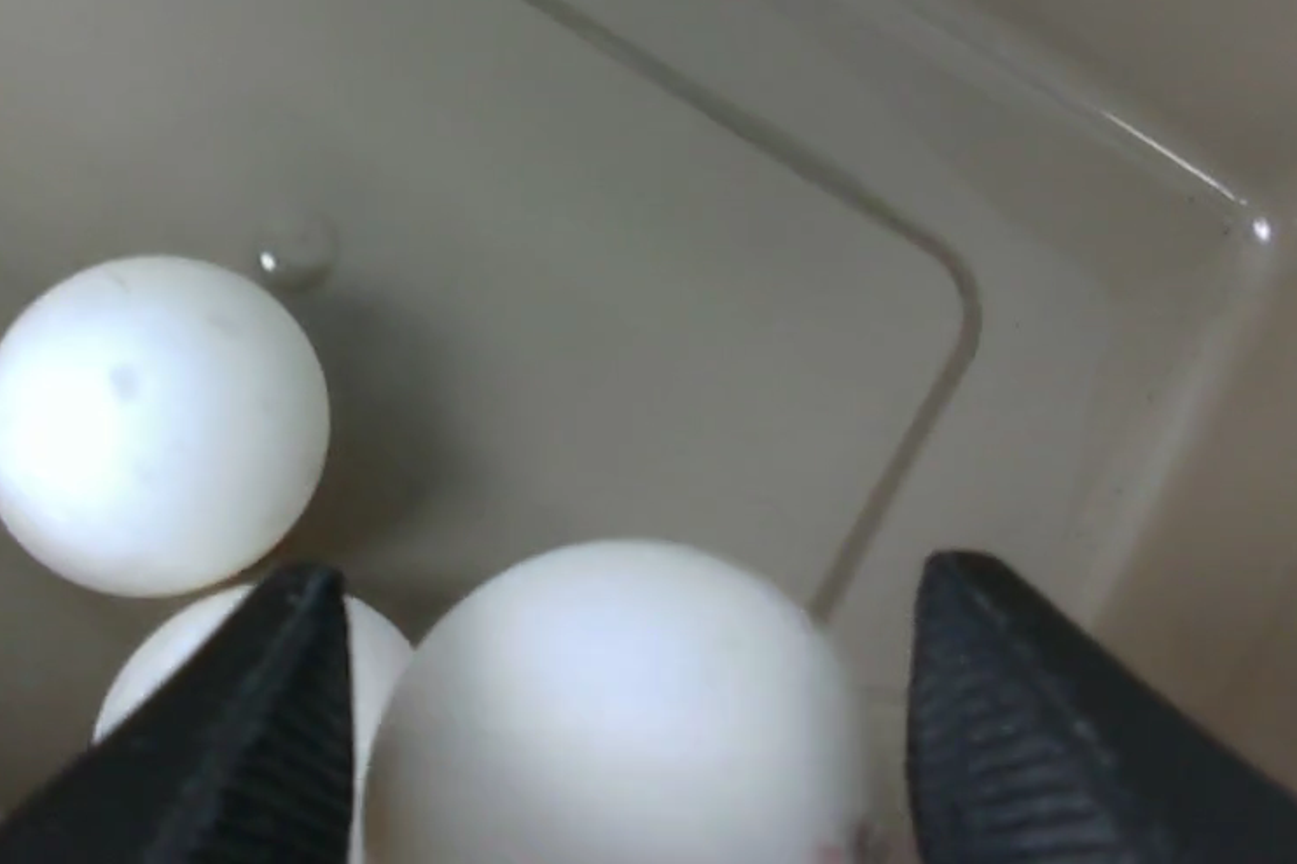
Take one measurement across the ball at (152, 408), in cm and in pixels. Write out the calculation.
Actual size ≈ 3.7 cm
Opposite edges: (152, 257), (152, 595)
Apparent size = 595 − 257 = 338 px
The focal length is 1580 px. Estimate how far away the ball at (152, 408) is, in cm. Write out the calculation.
Depth = focal length × actual size ÷ apparent size = 1580 × 3.7 ÷ 338 = 17.3 cm
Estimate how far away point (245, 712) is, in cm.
9.1
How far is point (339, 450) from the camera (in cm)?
21.0
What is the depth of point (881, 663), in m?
0.21
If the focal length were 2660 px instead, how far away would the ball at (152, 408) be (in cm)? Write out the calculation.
Depth = focal length × actual size ÷ apparent size = 2660 × 3.7 ÷ 338 = 29.1 cm
